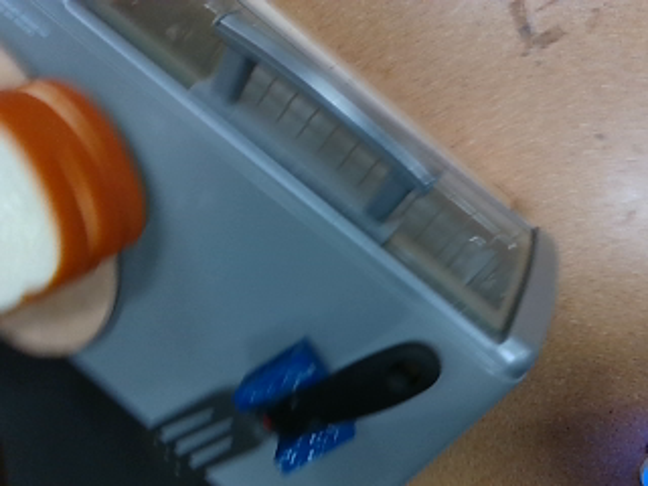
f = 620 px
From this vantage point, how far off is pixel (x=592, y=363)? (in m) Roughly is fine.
Roughly 0.54 metres.
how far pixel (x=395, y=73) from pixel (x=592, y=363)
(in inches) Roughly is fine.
Roughly 12 inches.
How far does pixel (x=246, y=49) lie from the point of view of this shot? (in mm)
Roughly 304 millimetres.
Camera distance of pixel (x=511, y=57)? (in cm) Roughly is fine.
Roughly 51 centimetres.
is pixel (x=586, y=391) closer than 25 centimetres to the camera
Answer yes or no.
No.
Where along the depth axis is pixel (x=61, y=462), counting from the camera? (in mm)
Roughly 494 millimetres.
